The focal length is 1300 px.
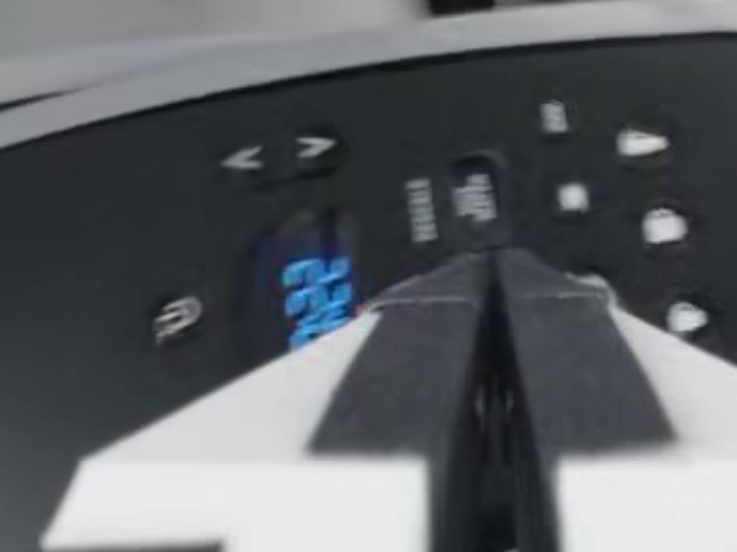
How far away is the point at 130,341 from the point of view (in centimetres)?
20.6

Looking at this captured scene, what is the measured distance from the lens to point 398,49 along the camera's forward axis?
0.224 m

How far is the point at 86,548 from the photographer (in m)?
0.063

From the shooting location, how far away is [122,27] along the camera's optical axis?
0.808 feet

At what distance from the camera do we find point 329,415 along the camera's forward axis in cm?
7.7

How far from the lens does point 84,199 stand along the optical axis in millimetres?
219

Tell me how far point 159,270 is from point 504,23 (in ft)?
0.237

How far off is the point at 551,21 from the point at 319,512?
0.171 m

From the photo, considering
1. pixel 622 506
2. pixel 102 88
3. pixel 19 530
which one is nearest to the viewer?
pixel 622 506

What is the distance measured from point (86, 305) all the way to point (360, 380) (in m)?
0.134

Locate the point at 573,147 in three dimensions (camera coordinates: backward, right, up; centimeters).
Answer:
(-20.8, 3.3, 2.1)

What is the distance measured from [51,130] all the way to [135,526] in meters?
0.176

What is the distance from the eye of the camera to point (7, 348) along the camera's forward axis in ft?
0.688

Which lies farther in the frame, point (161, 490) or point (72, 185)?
point (72, 185)

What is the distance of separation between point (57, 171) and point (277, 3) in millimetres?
54

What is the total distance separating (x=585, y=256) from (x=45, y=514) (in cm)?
8.9

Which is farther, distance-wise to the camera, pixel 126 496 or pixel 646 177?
pixel 646 177

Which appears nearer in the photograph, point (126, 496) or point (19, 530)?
point (126, 496)

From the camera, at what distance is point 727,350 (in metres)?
0.191

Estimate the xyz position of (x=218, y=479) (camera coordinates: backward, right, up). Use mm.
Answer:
(-68, -8, -10)

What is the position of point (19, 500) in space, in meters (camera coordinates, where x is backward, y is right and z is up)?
(-0.198, -0.051, -0.033)

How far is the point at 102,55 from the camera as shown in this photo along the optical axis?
24.1 centimetres

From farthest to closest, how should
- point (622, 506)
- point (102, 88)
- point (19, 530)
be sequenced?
point (102, 88), point (19, 530), point (622, 506)
